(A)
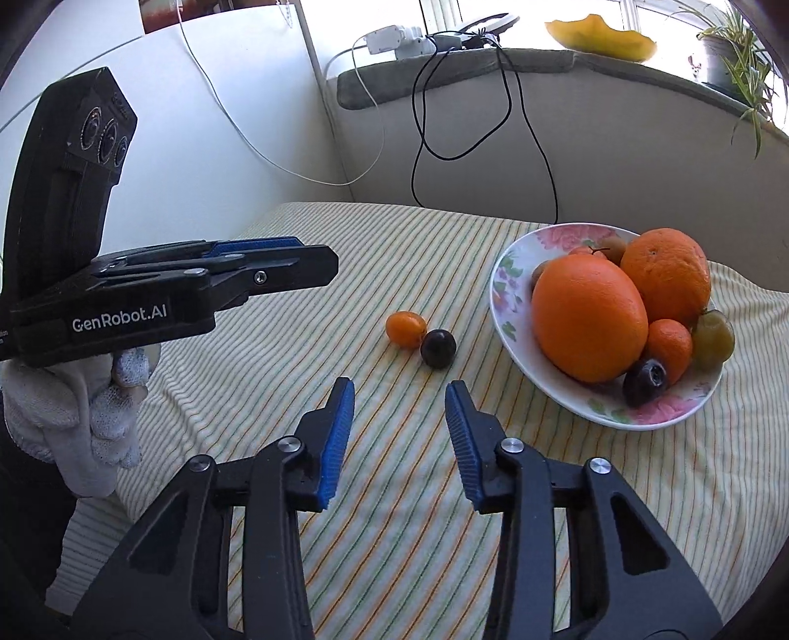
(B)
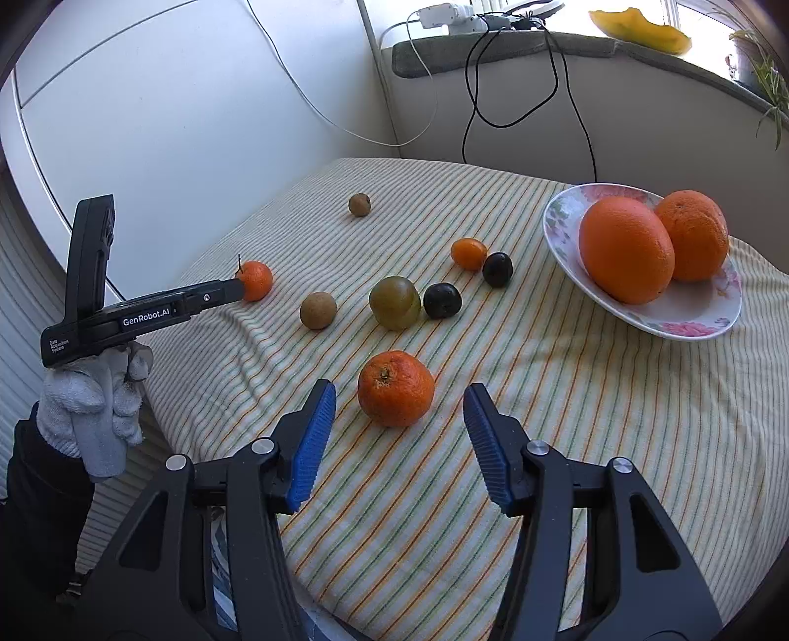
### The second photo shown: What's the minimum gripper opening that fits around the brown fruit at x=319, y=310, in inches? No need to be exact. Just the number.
1

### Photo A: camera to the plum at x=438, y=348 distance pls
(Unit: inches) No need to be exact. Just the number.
7

